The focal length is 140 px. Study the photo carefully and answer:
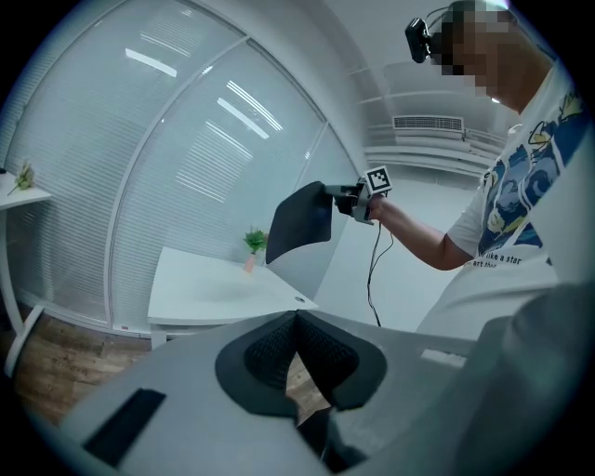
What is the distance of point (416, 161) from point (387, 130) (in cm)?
79.8

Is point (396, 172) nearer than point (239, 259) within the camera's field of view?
No

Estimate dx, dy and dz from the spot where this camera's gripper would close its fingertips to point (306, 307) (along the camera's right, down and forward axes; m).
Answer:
(0.042, 0.355, 0.659)

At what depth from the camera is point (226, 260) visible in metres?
0.975

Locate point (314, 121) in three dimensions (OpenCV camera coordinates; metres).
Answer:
(0.178, -1.224, 1.221)

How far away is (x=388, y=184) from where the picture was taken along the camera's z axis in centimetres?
31.4

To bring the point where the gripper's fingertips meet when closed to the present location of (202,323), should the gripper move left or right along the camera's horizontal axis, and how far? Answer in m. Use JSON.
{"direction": "left", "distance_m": 0.311}

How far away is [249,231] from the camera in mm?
1067

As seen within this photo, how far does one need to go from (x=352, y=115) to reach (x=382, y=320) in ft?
9.592

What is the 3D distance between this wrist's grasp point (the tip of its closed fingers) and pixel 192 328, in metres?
0.484

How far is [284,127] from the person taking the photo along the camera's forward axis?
3.347ft

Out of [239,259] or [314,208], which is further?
[239,259]

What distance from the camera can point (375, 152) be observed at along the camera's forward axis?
6.412 feet

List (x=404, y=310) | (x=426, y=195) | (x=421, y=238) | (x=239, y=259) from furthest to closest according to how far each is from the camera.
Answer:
(x=426, y=195)
(x=404, y=310)
(x=239, y=259)
(x=421, y=238)

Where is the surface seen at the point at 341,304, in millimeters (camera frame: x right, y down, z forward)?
(639, 977, 1880)

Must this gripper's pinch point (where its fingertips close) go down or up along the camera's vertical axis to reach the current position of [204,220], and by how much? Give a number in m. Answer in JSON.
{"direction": "up", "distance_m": 0.164}

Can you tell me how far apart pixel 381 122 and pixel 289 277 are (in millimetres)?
3064

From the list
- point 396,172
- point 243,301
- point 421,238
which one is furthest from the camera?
point 396,172

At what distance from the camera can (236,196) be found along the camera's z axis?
0.933 m

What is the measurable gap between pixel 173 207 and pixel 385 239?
2289 millimetres

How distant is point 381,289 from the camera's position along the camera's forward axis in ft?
5.487

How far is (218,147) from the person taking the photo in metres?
0.750

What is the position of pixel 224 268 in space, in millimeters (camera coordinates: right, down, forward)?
(-469, 197, 829)

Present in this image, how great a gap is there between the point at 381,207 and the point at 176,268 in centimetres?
86.5

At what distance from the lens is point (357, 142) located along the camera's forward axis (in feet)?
5.965

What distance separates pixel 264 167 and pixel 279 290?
910 millimetres

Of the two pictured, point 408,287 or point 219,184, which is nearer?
point 219,184
